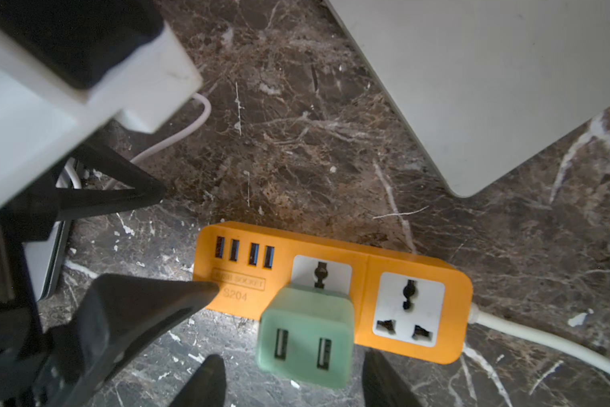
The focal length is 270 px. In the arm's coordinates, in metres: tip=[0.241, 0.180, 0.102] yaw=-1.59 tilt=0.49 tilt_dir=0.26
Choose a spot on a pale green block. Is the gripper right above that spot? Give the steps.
Pale green block: pixel (303, 338)
Going straight down, the gripper lands at: (301, 345)
Offset right in the picture ≈ 0.002 m
Offset up in the picture ≈ 0.003 m
Picture right, in the arm's axes = (cos(yaw), sin(yaw)) = (cos(-1.59), sin(-1.59)) = (-0.019, -1.000)
Picture up, in the arm's axes = (-sin(yaw), cos(yaw)) = (1.000, -0.019)
Move = offset right × picture right + offset up × picture up = 0.002 × (-0.019, -1.000) + 0.003 × (1.000, -0.019) = (0.003, -0.002) m
Target = tip + move = (0.241, 0.180) + (0.003, -0.002) = (0.244, 0.178) m
Length of the move = √(0.003² + (-0.002)²) = 0.004 m
Lined up (within 0.02 m)? 0.004 < 0.02, so yes
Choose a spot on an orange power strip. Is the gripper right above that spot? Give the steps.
Orange power strip: pixel (368, 275)
Going straight down, the gripper lands at: (301, 345)
Offset right in the picture ≈ 0.033 m
Offset up in the picture ≈ 0.020 m
Picture right, in the arm's axes = (cos(yaw), sin(yaw)) = (cos(-1.59), sin(-1.59)) = (-0.019, -1.000)
Picture up, in the arm's axes = (-sin(yaw), cos(yaw)) = (1.000, -0.019)
Move = offset right × picture right + offset up × picture up = 0.033 × (-0.019, -1.000) + 0.020 × (1.000, -0.019) = (0.019, -0.033) m
Target = tip + move = (0.241, 0.180) + (0.019, -0.033) = (0.260, 0.147) m
Length of the move = √(0.019² + (-0.033)²) = 0.038 m
Lined up (within 0.02 m)? 0.038 ≥ 0.02, so no
